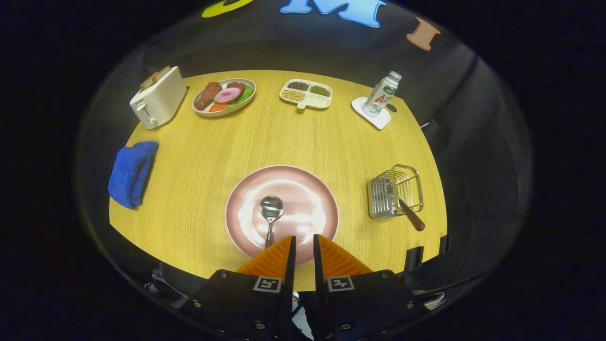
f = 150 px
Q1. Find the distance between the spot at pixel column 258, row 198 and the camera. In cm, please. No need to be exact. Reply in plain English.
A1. The spot at pixel column 258, row 198 is at a depth of 28 cm.

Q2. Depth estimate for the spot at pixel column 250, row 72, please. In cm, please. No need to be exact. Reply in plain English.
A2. From the lens, the spot at pixel column 250, row 72 is about 46 cm away.

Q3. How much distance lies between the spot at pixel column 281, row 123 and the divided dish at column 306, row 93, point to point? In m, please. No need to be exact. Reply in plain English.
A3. The real-world distance between the spot at pixel column 281, row 123 and the divided dish at column 306, row 93 is approximately 0.16 m.

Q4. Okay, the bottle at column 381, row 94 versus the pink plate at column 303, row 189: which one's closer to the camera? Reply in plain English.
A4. Looking at the bottle at column 381, row 94 and the pink plate at column 303, row 189, the camera sits closer to the pink plate.

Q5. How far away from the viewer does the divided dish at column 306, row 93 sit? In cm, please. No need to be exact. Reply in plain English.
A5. The divided dish at column 306, row 93 appears at a camera distance of 42 cm.

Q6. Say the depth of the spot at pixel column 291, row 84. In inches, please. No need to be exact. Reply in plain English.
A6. Along the camera's viewing axis, the spot at pixel column 291, row 84 is 17 in out.

